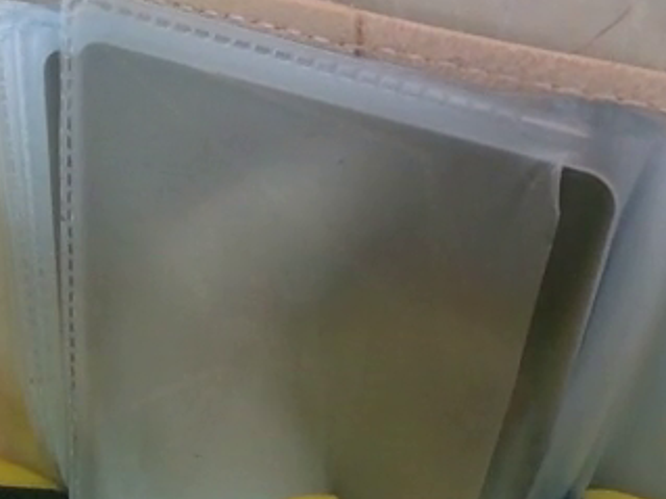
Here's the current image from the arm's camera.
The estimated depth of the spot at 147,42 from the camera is 3 inches.
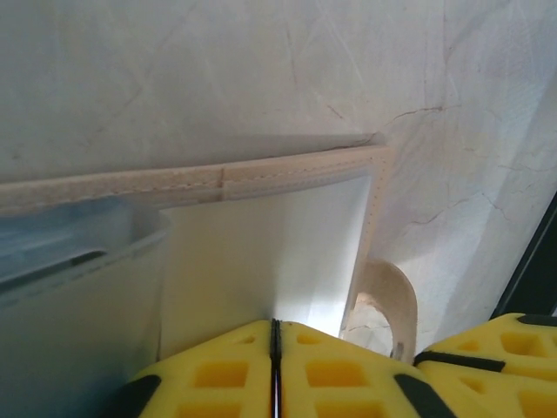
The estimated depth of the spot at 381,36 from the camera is 3 inches.
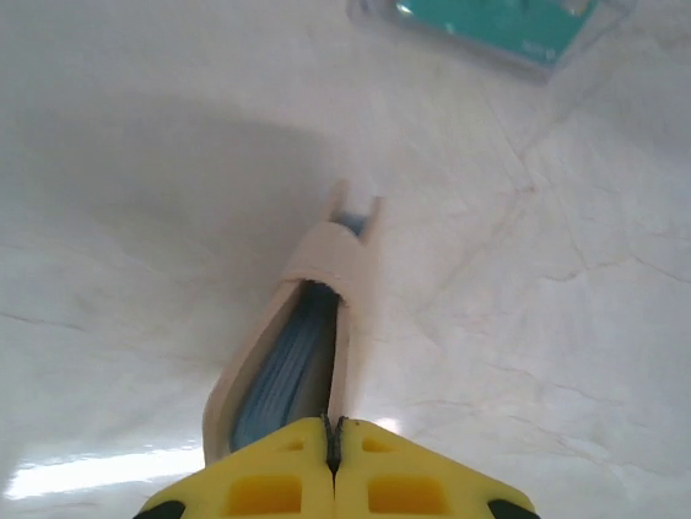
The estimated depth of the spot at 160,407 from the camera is 7 inches.
